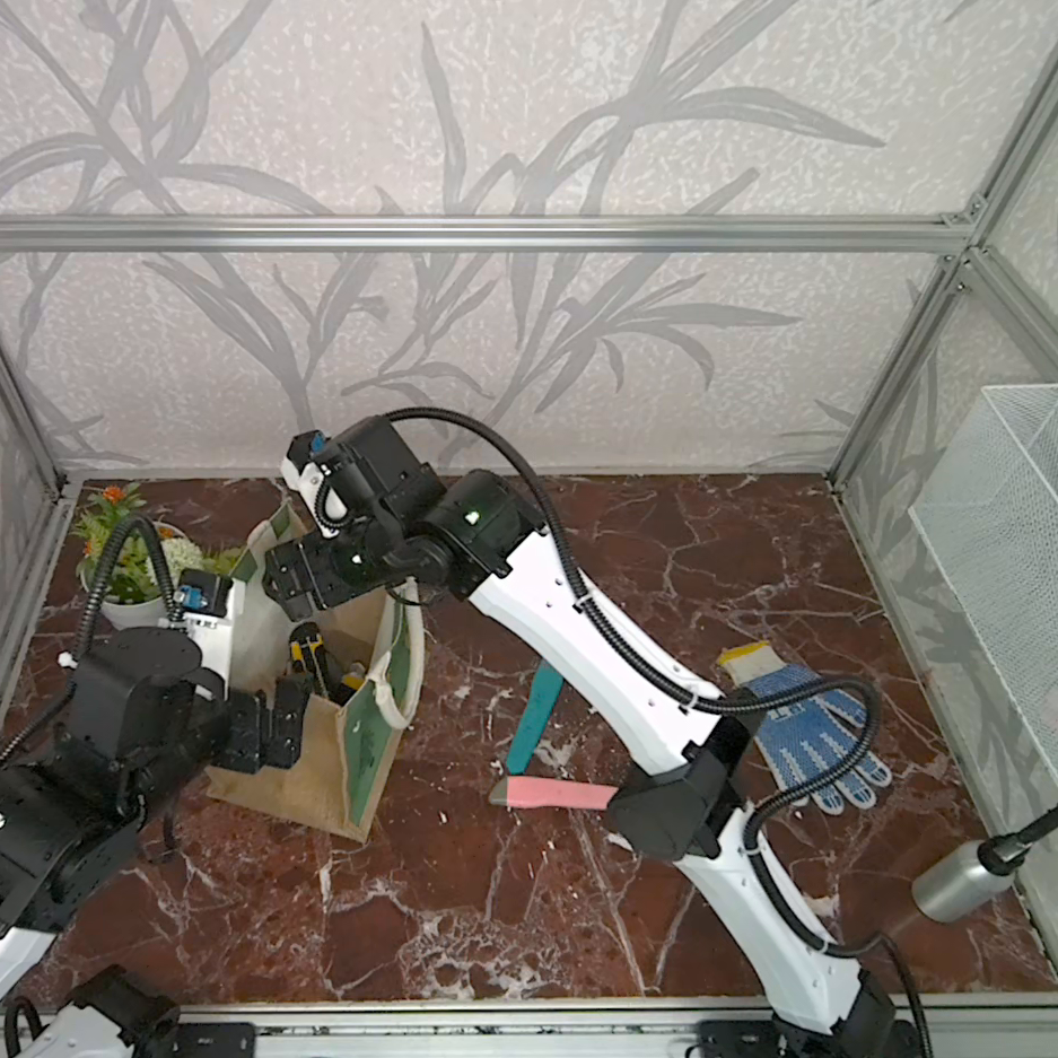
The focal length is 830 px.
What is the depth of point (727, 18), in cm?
81.6
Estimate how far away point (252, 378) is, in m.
1.15
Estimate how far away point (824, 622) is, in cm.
106.9
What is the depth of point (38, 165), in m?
0.92
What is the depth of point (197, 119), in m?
0.88
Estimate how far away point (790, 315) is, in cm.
107.5
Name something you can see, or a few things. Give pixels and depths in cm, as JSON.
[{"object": "yellow black utility knife", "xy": [307, 644], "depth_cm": 99.0}]
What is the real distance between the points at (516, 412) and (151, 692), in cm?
81.5
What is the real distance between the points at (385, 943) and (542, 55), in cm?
90.5
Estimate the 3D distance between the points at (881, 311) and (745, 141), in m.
0.32
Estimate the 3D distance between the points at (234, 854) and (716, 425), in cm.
87.8
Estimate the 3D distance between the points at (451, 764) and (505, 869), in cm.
12.8
